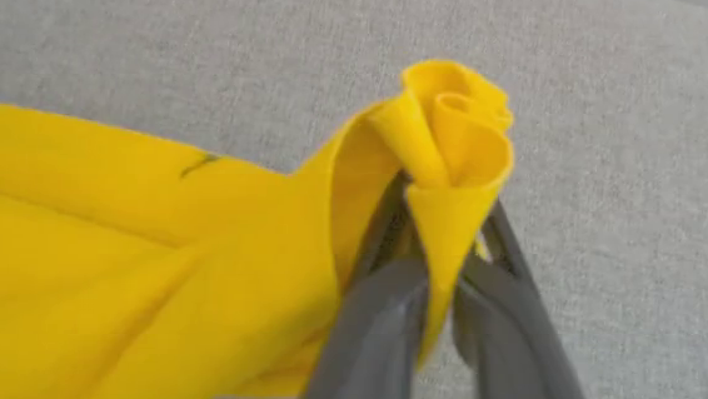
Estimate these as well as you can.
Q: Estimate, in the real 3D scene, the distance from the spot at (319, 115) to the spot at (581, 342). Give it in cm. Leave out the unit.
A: 11.7
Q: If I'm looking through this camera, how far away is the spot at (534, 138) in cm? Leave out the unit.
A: 22.7
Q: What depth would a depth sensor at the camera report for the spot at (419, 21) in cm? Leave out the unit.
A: 24.0
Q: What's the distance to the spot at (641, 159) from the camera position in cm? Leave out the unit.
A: 22.9
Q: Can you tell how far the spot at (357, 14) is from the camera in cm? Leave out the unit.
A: 23.9
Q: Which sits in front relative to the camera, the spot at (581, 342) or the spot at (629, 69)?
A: spot at (581, 342)
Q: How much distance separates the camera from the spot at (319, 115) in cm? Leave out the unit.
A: 22.0
